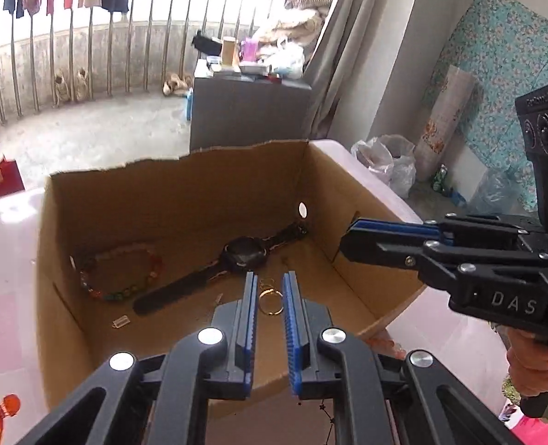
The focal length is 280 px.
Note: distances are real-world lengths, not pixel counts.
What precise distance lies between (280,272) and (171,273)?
120 millimetres

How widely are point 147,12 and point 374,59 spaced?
1530 millimetres

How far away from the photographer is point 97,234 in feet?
0.821

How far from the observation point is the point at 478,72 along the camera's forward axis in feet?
4.013

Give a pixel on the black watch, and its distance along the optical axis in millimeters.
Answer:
[240,256], 302 millimeters

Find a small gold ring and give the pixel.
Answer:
(270, 301)

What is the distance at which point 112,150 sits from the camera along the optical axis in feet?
3.980

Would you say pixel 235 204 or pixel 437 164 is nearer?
pixel 235 204

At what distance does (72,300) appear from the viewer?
192 mm

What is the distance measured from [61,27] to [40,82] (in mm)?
405

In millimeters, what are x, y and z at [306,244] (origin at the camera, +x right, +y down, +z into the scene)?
(41, 28, 357)

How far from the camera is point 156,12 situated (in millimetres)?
1452

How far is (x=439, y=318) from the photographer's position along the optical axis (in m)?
0.308

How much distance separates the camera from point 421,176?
5.320 ft

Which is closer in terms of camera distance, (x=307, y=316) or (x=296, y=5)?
(x=307, y=316)

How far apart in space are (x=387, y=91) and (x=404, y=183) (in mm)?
501

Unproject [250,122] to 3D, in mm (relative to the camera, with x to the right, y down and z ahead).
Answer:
(-107, -471, 1280)

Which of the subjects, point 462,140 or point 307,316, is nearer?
point 307,316

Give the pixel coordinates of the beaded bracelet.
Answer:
(117,278)

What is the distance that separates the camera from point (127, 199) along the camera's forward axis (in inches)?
9.78

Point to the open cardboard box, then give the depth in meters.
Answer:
(191, 199), 0.292 meters
